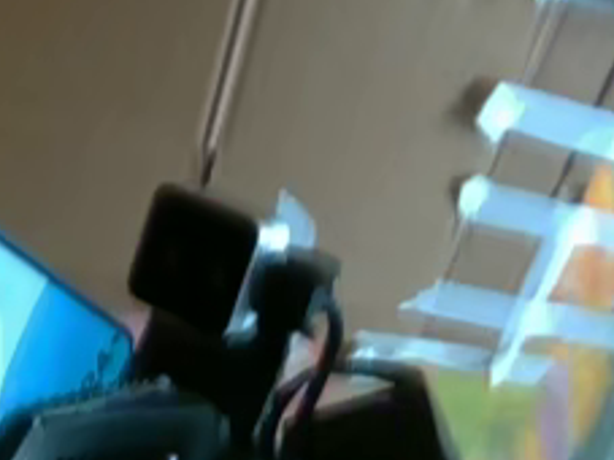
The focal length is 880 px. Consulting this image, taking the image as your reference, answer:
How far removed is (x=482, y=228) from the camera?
1.078 meters

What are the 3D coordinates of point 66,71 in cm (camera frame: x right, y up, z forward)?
(-24.4, 16.1, 86.4)

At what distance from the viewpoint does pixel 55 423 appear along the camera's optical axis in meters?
0.208

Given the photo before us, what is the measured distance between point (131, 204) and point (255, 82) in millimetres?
194

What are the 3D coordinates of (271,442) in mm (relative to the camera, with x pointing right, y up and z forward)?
(-12, -67, 282)

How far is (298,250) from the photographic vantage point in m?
0.290

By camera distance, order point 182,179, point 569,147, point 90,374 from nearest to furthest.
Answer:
point 90,374 → point 182,179 → point 569,147

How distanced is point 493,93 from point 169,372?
2.494 ft

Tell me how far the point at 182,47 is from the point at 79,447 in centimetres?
70.3

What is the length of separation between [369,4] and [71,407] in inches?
29.21

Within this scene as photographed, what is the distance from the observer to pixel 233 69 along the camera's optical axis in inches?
35.55

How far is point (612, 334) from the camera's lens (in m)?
1.203

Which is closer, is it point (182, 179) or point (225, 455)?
point (225, 455)

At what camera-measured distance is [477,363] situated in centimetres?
119.2

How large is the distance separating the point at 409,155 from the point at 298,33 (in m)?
0.196

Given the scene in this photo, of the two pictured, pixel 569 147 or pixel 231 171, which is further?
pixel 569 147

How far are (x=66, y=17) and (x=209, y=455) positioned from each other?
0.663 metres

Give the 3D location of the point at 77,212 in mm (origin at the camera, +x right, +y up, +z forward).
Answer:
(-257, 20, 954)

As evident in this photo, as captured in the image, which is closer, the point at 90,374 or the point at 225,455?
the point at 90,374

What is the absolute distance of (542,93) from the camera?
99.6cm

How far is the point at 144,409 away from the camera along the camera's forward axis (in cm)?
23.9

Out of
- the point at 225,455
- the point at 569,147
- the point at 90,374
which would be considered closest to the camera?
the point at 90,374

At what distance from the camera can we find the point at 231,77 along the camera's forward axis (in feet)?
2.972
